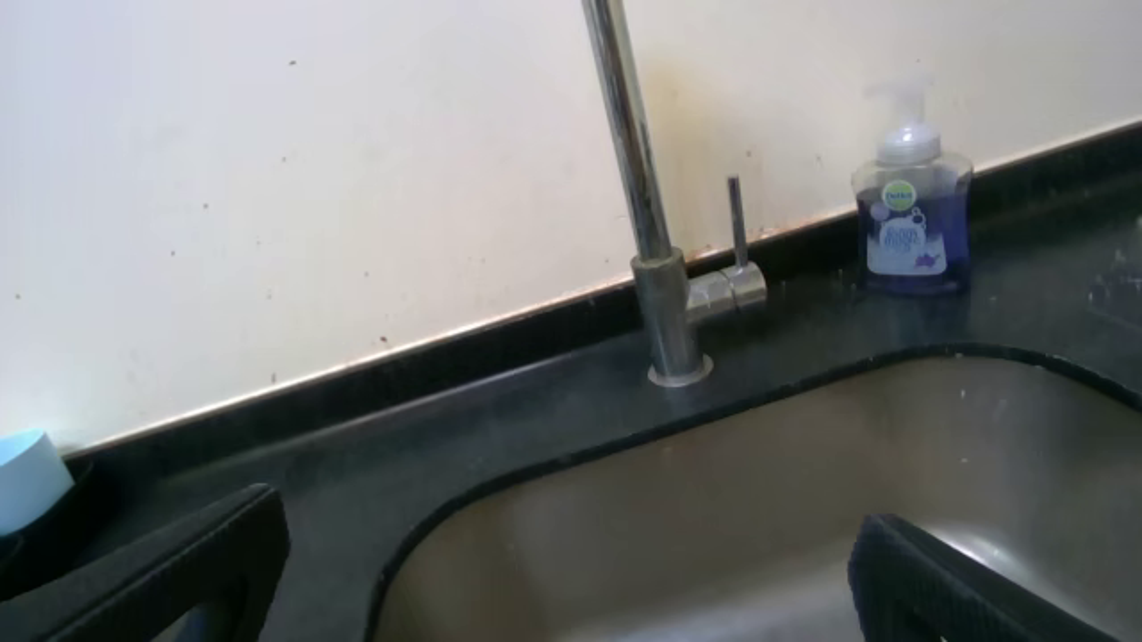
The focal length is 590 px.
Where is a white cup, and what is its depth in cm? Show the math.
Pixel: (33, 471)
Opposite edges: (36, 430), (36, 518)
Size in pixels = 518 - 430 = 88 px
Real size: about 6.9 cm
Distance = focal length * real size / size in pixels = 590 * 6.9 / 88 = 46.3 cm
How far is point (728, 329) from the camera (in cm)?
48.5
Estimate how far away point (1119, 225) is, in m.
0.47
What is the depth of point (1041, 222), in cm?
51.1
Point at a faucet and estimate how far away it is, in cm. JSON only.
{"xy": [680, 302], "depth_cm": 41.2}
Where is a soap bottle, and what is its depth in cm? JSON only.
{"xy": [910, 186], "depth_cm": 44.6}
